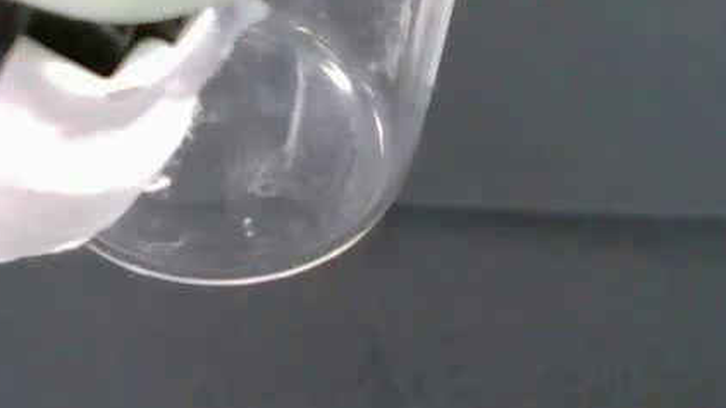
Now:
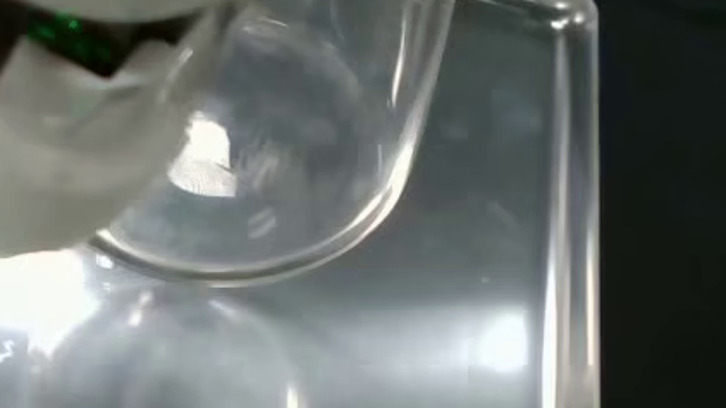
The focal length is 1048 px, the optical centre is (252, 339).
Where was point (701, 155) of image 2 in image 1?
out of view
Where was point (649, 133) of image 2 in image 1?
out of view
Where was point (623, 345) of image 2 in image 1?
out of view
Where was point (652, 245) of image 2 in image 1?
out of view
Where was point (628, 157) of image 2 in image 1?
out of view
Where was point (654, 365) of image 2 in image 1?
out of view
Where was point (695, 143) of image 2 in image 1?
out of view
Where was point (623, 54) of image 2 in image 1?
out of view
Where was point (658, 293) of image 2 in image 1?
out of view
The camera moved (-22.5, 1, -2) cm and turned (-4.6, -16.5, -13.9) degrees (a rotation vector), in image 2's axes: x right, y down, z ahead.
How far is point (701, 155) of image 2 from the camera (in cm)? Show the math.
Match in image 1: out of view, so can't triangulate
Depth by eye ≈ 34.5 cm
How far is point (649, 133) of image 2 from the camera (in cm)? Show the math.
Match in image 1: out of view, so can't triangulate
Depth by eye ≈ 34.7 cm
